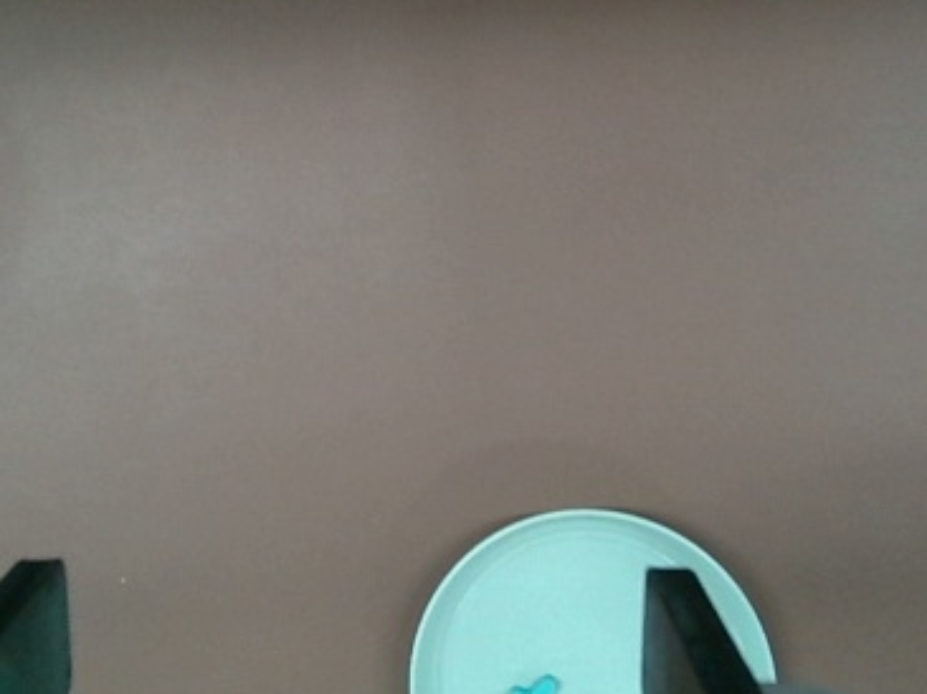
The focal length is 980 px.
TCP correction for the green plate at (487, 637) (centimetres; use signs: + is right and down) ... +5, +21
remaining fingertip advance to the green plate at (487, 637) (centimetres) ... 37
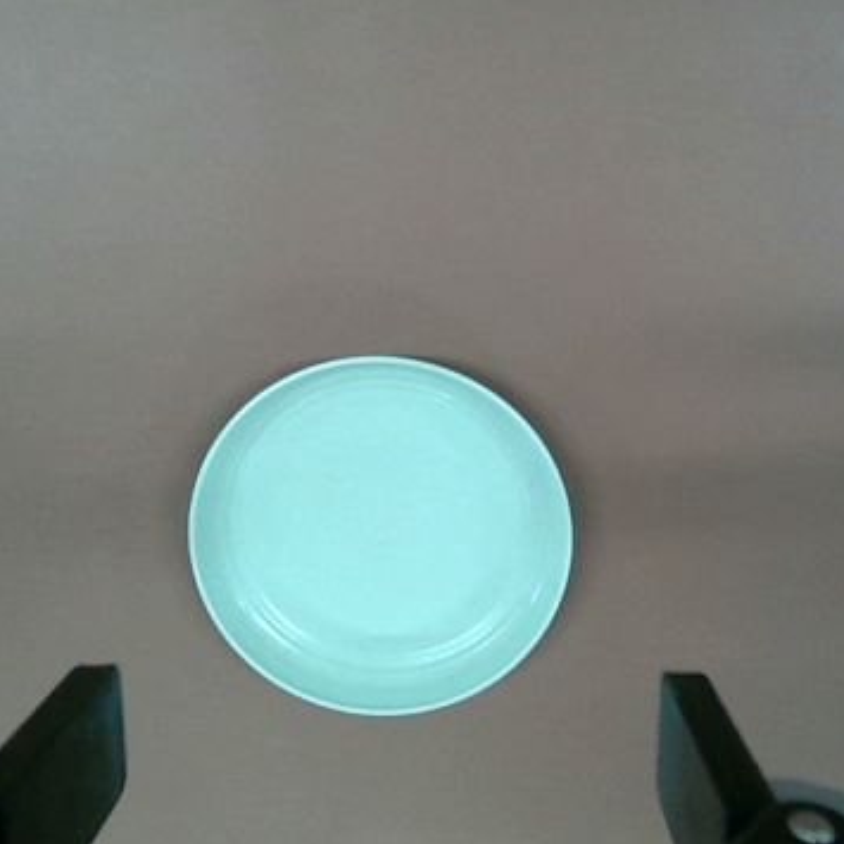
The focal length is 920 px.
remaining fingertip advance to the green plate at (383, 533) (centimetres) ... 33
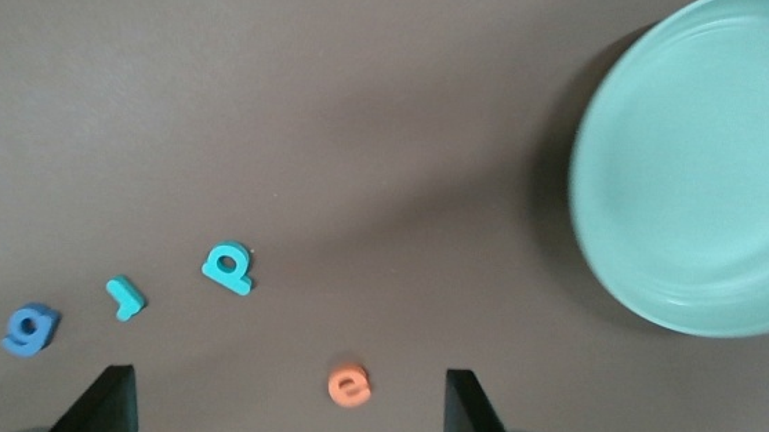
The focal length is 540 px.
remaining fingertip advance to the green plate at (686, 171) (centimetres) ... 15
